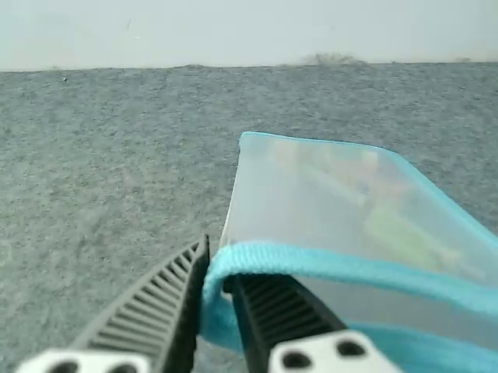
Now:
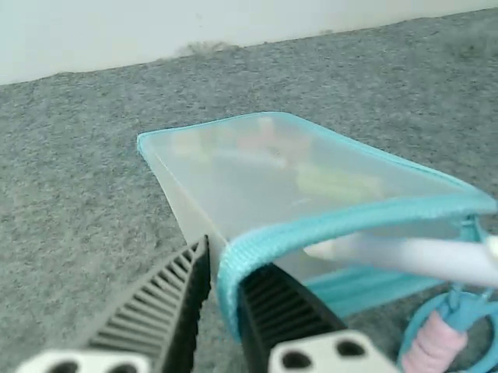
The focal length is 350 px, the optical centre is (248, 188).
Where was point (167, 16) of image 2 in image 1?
[302, 24]
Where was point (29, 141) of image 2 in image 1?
[161, 124]
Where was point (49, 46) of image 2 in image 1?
[188, 38]
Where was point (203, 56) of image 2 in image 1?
[328, 67]
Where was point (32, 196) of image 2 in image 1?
[160, 175]
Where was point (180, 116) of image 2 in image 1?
[301, 123]
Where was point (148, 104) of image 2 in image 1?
[270, 107]
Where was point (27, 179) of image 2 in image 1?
[157, 158]
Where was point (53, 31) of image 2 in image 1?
[195, 25]
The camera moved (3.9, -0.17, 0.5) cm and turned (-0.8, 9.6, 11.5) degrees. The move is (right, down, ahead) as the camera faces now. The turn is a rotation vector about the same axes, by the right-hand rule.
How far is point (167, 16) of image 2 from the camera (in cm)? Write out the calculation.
Same point in image 1: (302, 24)
Lens distortion: small
Without the rotation = (302, 24) rotated by (0.8, -9.6, -11.5) degrees = (209, 17)
Shift in x = 209 - 167 = 42 px
Pixels from centre = 209 - 248 = -39 px
Depth = (focal length * move right - pixels from centre * move ahead) / shift = (350 * 3.9 - (-39) * 0.5) / 42 = (1365 - (-19.5)) / 42 = 1384.5 / 42 = 33.0 cm
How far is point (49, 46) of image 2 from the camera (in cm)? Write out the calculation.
Same point in image 1: (188, 38)
Lens distortion: small
Without the rotation = (188, 38) rotated by (0.8, -9.6, -11.5) degrees = (93, 46)
Shift in x = 93 - 49 = 44 px
Pixels from centre = 93 - 248 = -155 px
Depth = (focal length * move right - pixels from centre * move ahead) / shift = (350 * 3.9 - (-155) * 0.5) / 44 = (1365 - (-77.5)) / 44 = 1442.5 / 44 = 32.8 cm
